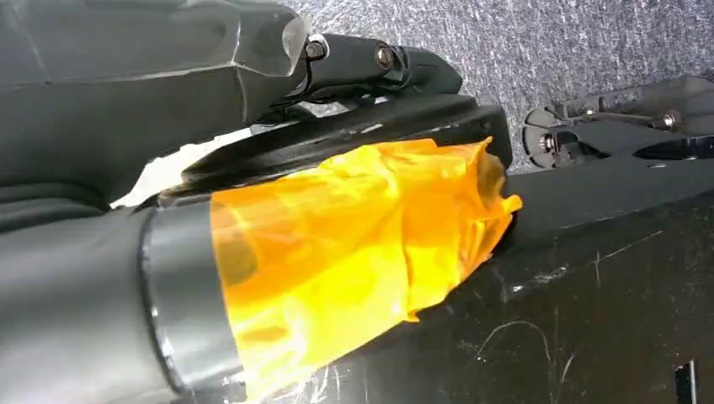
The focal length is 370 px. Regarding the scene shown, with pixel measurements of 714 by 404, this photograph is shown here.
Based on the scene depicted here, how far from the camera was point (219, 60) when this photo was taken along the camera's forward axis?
0.250 ft

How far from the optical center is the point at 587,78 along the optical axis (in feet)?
2.097

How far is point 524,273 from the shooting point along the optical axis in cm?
9.3

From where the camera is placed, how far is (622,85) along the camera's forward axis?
2.004 feet

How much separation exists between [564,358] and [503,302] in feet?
0.098

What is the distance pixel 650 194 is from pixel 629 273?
3.4cm

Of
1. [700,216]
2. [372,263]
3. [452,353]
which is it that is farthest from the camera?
[700,216]

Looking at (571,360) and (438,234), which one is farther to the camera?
(571,360)

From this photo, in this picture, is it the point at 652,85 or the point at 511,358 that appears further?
the point at 652,85

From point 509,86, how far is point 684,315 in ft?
2.275

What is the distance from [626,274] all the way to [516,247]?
0.037 metres

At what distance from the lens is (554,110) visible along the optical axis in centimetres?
67.8

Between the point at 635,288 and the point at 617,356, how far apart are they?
2.1cm

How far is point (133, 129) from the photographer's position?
70 millimetres

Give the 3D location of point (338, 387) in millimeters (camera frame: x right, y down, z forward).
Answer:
(-4, 40, 80)

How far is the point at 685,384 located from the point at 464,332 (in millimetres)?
97

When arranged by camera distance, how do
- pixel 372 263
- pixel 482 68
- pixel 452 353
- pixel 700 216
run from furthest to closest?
pixel 482 68, pixel 700 216, pixel 452 353, pixel 372 263

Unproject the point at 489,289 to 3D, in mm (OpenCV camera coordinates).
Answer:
(33, 21, 89)

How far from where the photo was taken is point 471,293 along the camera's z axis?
3.46 inches

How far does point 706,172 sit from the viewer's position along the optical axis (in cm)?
13.8

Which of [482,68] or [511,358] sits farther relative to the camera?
[482,68]

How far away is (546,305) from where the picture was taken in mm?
96

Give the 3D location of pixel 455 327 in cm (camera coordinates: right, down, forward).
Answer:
(2.4, 3.0, 8.7)
